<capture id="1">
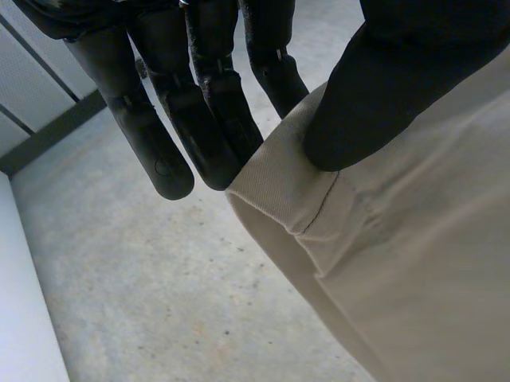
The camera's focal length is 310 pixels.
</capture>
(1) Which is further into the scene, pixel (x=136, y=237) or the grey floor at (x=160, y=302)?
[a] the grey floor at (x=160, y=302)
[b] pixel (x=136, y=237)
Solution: b
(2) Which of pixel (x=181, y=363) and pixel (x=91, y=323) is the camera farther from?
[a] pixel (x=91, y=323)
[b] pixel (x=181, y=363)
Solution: a
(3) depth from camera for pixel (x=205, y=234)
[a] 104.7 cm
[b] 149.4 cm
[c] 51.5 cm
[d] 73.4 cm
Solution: d
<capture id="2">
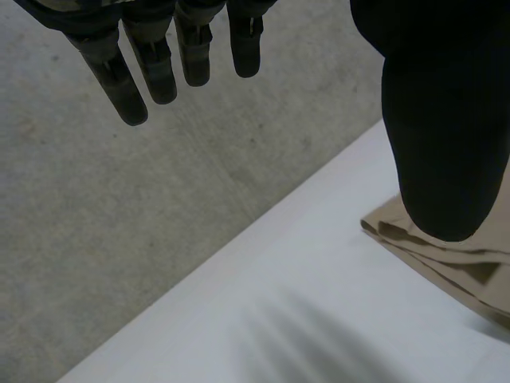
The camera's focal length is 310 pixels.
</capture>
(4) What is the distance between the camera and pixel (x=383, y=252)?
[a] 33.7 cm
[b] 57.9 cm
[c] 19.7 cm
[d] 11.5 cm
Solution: a
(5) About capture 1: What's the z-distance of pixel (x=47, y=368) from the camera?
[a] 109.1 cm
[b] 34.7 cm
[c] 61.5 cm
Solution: c
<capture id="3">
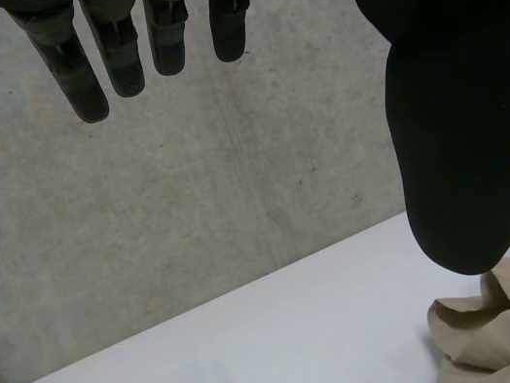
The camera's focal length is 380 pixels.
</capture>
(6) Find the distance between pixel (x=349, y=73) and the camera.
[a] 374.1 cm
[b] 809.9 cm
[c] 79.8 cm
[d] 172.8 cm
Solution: c
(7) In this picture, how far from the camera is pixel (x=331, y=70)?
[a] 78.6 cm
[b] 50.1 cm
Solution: a
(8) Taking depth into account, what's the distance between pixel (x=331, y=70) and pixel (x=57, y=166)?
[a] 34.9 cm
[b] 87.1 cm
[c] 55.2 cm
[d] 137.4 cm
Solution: c
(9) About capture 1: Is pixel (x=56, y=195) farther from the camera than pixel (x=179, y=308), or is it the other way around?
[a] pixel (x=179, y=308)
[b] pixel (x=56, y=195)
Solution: b
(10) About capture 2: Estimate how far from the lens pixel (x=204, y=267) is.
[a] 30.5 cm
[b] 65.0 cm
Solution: b
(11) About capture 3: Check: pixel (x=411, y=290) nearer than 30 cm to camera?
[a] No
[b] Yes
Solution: a
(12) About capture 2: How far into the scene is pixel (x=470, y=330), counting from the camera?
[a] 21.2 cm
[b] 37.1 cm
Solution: a
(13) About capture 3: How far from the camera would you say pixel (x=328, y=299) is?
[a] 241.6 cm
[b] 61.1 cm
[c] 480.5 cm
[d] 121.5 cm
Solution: b
